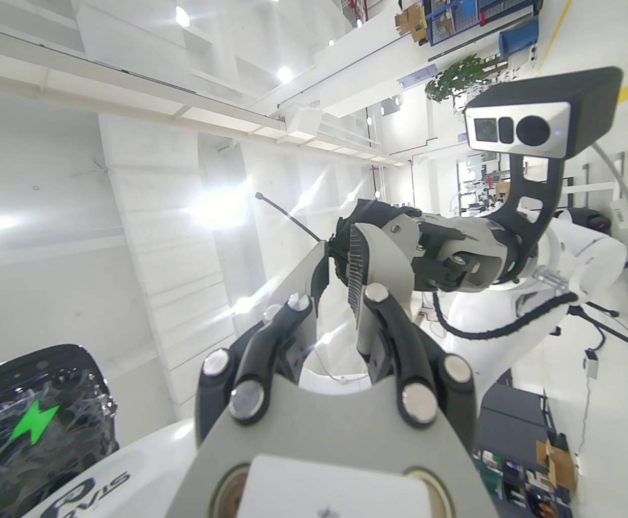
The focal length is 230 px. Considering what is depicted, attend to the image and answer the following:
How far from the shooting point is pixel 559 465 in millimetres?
2692

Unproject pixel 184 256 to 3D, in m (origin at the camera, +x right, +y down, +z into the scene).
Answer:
(-2.448, -0.078, 4.587)

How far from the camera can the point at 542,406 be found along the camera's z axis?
349.0cm

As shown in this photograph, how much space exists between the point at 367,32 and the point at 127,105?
458.5 centimetres

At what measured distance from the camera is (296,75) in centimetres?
520.7

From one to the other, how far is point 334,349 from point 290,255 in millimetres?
2765

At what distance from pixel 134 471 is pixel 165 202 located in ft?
16.14

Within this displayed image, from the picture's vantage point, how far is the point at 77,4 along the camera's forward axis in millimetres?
3024

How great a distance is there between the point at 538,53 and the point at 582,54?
1.87 metres

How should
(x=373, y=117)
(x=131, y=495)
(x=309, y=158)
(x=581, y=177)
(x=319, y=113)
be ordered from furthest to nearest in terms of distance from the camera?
(x=373, y=117), (x=309, y=158), (x=319, y=113), (x=581, y=177), (x=131, y=495)

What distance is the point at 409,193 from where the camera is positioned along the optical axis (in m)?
7.37

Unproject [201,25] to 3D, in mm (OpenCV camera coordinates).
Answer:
(-2035, -4264, 3980)

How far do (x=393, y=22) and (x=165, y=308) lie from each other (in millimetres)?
6857

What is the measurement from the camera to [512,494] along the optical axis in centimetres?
335.7

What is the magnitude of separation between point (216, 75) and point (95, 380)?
5.71 m

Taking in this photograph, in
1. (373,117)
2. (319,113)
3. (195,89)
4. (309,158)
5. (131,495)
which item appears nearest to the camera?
(131,495)

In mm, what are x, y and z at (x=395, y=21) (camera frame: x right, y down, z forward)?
(1431, -4192, 3505)

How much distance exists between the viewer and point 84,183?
3.77 m

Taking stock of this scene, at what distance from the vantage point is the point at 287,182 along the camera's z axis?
5846mm

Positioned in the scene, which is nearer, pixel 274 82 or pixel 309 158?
pixel 274 82

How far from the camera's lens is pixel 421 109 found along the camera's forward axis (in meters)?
6.21

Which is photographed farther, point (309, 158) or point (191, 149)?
point (309, 158)
